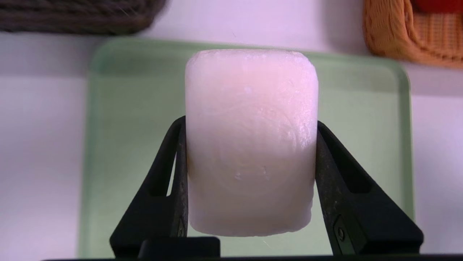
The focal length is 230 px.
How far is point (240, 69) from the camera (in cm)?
10.7
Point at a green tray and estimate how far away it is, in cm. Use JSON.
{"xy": [119, 109], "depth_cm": 25.7}
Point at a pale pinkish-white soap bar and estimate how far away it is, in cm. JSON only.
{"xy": [251, 141], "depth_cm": 10.9}
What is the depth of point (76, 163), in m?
0.246
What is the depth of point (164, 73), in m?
0.268
